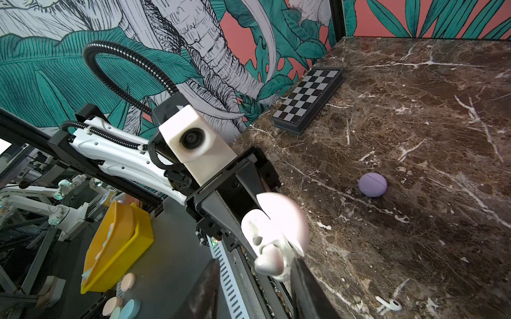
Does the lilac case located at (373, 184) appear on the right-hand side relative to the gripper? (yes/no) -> Yes
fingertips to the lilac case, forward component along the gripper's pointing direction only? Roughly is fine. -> 10 inches
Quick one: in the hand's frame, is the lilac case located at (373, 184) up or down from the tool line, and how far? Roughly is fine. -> 4 inches down
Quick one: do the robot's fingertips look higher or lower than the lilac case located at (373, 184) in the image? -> Lower
